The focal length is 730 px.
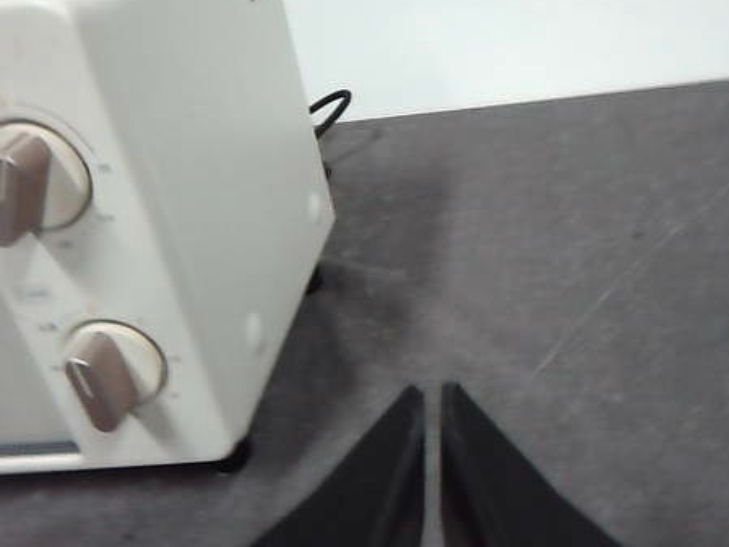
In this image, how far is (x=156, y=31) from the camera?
0.842ft

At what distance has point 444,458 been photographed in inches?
4.16

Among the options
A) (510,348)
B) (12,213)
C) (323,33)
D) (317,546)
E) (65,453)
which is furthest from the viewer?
(323,33)

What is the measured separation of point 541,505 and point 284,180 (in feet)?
1.003

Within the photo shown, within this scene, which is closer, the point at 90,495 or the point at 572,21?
the point at 90,495

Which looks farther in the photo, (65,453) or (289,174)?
(289,174)

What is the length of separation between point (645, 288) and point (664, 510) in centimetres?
14.8

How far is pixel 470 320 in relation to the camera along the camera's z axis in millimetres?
390

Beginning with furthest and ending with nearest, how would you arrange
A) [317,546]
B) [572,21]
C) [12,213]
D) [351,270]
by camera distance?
[572,21] → [351,270] → [12,213] → [317,546]

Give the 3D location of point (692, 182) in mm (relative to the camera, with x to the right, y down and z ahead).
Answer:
(220, -61, 475)

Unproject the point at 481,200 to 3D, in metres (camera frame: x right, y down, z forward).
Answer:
(0.083, -0.052, 0.515)

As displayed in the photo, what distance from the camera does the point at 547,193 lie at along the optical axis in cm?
50.2

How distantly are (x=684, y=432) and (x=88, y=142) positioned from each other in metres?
0.246

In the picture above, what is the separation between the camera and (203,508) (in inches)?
12.37

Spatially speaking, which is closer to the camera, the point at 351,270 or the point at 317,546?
the point at 317,546

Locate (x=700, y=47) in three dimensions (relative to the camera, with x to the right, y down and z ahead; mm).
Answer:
(300, -202, 624)

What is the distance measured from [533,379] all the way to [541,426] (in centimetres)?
3.1

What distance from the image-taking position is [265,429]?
1.143ft

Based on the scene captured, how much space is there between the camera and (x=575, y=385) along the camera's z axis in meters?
0.330

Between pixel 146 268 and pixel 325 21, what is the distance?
1.576 ft

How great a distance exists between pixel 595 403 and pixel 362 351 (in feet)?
0.405

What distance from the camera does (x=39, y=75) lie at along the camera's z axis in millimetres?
223

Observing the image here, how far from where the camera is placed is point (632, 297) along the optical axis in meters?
0.378
